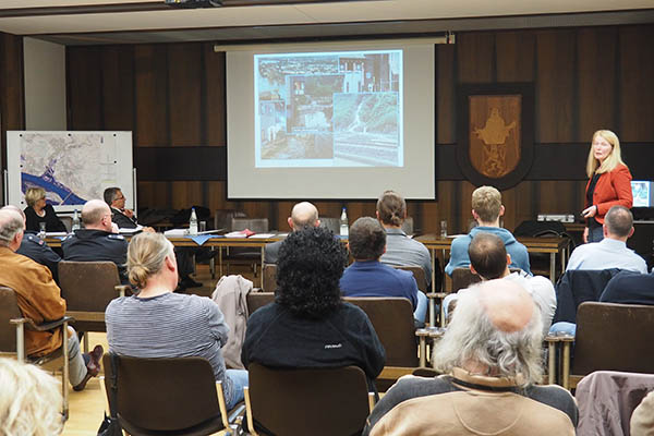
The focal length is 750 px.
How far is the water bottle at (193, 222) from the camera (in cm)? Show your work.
Edges: (193, 206), (193, 234)
True span ≈ 28.6 cm
Apparent span = 234 - 206 = 28 px
Depth = focal length * true span / apparent span = 750 * 28.6 / 28 = 766.1 cm
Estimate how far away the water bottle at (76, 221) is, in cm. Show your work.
Edges: (75, 209), (74, 231)
True span ≈ 23.4 cm
Apparent span = sqrt((75 - 74)^2 + (231 - 209)^2) = 22 px
Depth = focal length * true span / apparent span = 750 * 23.4 / 22 = 797.7 cm
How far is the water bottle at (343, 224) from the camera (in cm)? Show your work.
Edges: (344, 207), (344, 237)
True span ≈ 30.2 cm
Apparent span = 237 - 207 = 30 px
Depth = focal length * true span / apparent span = 750 * 30.2 / 30 = 755.0 cm
